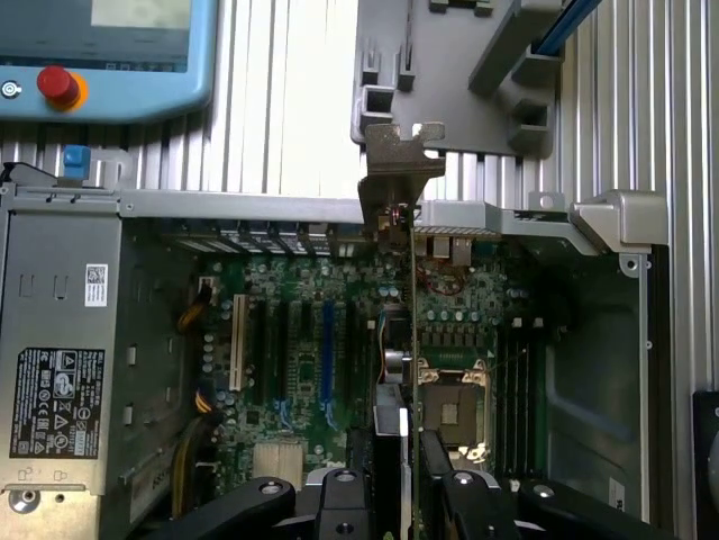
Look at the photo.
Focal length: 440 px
The scene depth at the motherboard @ (293, 370) is 16.1 inches.
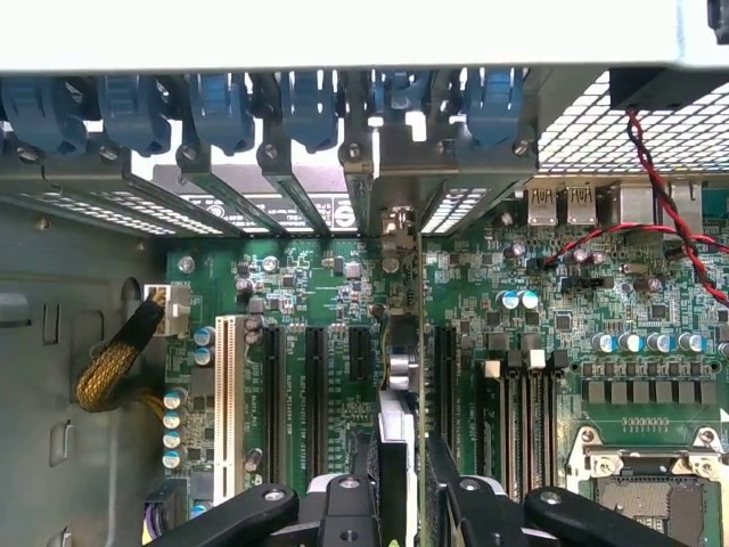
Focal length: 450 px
The scene depth at the motherboard @ (547, 331) is 8.5 inches.
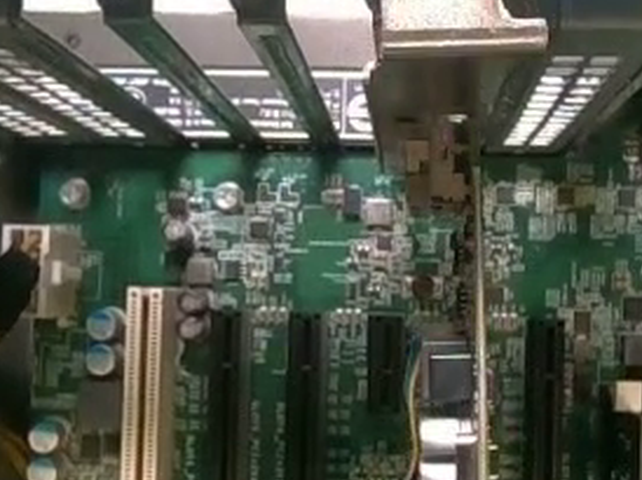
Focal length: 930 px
The scene depth at the surface at (228, 99) is 7.8 inches.
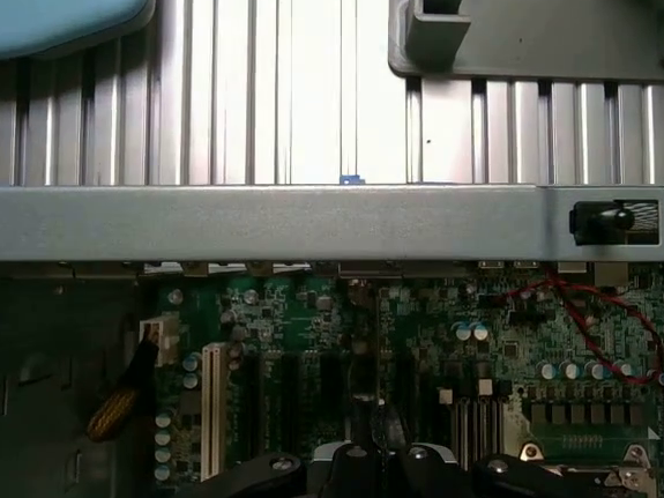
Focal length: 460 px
The scene depth at the motherboard @ (319, 344) is 9.8 inches.
